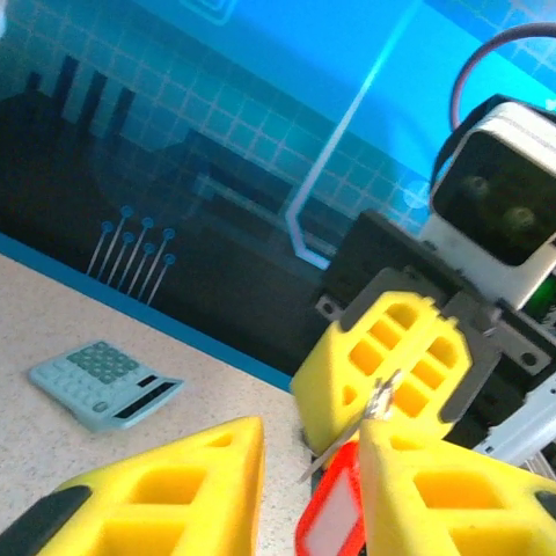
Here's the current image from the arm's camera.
Query: Work out how much the end effector should move sideways and vertically to point at the red tag located at column 334, row 514. Report lengths in centimetres.
Result: right 0.6; down 2.4
